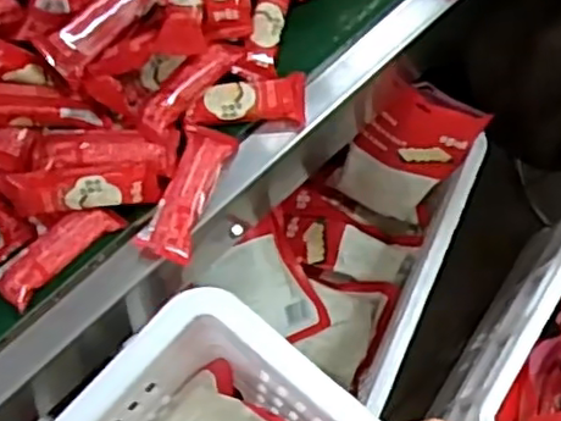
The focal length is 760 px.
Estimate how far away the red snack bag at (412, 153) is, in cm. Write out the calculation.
Edges: (443, 93), (370, 211)
Physical size ≈ 19.2 cm
Apparent size = √((443 − 370)² + (211 − 93)²) = 139 px
Depth = focal length × physical size / apparent size = 760 × 19.2 / 139 = 105.0 cm
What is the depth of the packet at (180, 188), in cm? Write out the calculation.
Edges: (214, 129), (158, 258)
Physical size ≈ 13.5 cm
Apparent size = √((214 − 158)² + (258 − 129)²) = 141 px
Depth = focal length × physical size / apparent size = 760 × 13.5 / 141 = 72.8 cm
